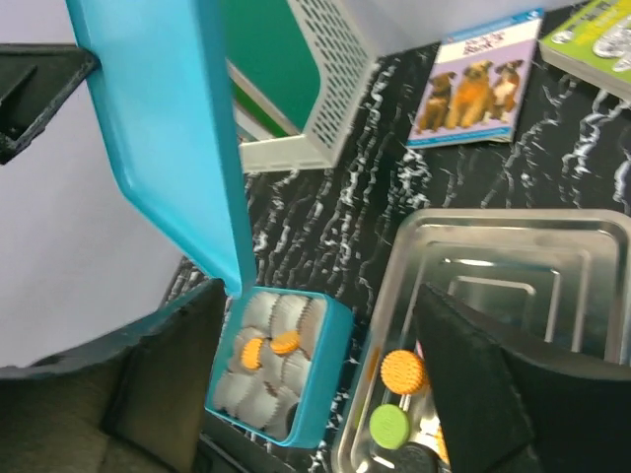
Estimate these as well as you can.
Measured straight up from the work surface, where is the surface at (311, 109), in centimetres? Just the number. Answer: 8.9
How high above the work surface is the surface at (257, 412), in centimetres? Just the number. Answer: 2.6
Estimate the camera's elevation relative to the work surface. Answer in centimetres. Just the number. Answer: 42.9
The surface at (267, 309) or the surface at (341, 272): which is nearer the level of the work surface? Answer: surface at (341, 272)
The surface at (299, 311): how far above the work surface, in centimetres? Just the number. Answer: 2.8
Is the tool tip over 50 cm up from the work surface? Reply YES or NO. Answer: NO.
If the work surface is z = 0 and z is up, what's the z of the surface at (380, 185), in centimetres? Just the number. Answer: 0.0
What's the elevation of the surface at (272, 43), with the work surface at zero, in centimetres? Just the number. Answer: 20.5
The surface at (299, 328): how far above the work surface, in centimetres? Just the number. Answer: 2.9
